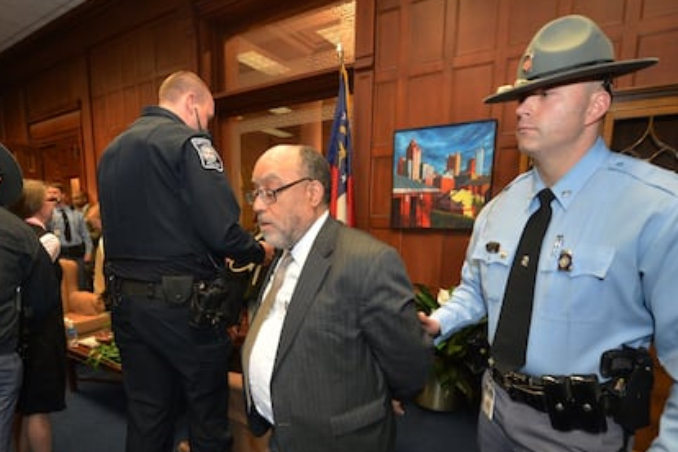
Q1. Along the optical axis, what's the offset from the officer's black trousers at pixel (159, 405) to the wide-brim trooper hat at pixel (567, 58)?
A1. About -0.65 m.

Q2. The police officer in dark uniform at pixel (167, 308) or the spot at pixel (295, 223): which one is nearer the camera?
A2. The spot at pixel (295, 223).

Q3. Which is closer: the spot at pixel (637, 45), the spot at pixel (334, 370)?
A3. The spot at pixel (334, 370).

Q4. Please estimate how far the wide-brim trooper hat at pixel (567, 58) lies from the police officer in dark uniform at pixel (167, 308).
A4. About 1.27 m.

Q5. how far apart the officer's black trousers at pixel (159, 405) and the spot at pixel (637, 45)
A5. About 2.65 m.

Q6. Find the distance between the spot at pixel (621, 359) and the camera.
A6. About 1.09 m.

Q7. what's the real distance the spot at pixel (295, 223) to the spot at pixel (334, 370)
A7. About 0.41 m.

